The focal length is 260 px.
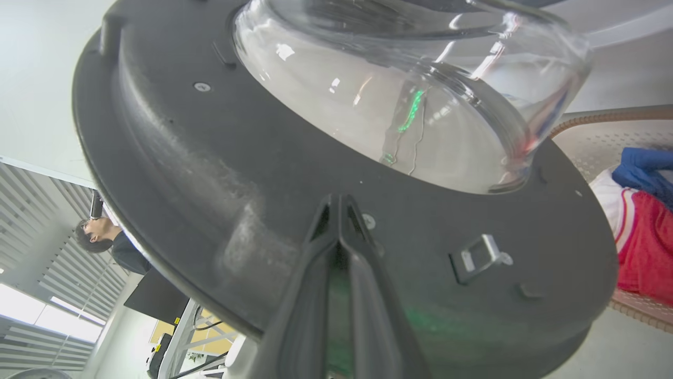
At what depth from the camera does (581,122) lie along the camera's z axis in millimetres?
390

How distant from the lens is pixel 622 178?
0.343 metres

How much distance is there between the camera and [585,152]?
435 millimetres

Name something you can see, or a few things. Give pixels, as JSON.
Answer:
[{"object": "metal latch", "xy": [480, 258]}, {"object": "washing machine door", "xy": [211, 173]}]

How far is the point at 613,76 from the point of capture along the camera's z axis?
0.353m

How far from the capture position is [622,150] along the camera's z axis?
0.364 m
